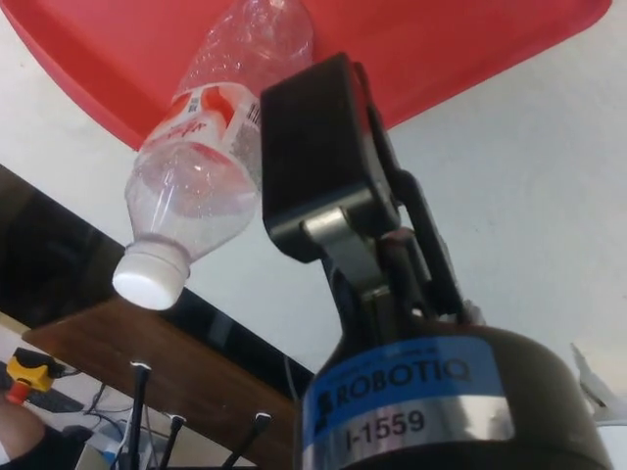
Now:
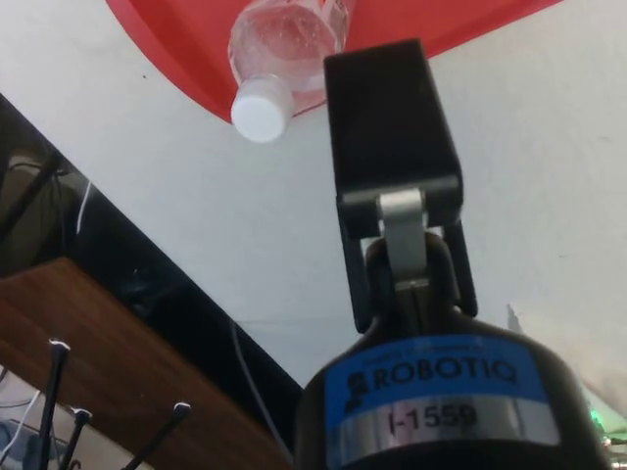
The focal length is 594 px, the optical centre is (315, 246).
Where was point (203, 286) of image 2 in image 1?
[247, 325]
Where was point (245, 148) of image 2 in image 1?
hidden
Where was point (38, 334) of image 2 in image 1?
[119, 357]
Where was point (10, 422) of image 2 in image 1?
[120, 422]
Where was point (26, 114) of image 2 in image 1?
[43, 189]
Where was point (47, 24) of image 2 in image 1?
[33, 113]
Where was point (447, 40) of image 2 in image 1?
[431, 97]
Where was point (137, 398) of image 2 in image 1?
[221, 408]
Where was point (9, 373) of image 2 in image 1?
[107, 387]
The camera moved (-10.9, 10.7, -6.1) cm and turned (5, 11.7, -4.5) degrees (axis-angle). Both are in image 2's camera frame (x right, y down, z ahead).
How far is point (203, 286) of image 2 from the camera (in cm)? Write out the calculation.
Same point in image 1: (247, 325)
Lens distortion: small
With the camera's turn undone = (247, 325) rotated by (-5, -11.7, 4.5) degrees = (109, 373)
Disparity in x = 109 − 203 = -94 px
Pixels from centre = 109 − 315 = -206 px
Depth = (focal length × move right − pixels from centre × move ahead) / disparity = (594 × (-10.9) − (-206) × (-6.1)) / (-94) = (-6474.6 − 1256.6) / (-94) = -7731.2 / (-94) = 82.2 cm
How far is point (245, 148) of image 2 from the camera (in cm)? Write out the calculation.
Same point in image 1: hidden, so can't triangulate
Depth ≈ 63.2 cm
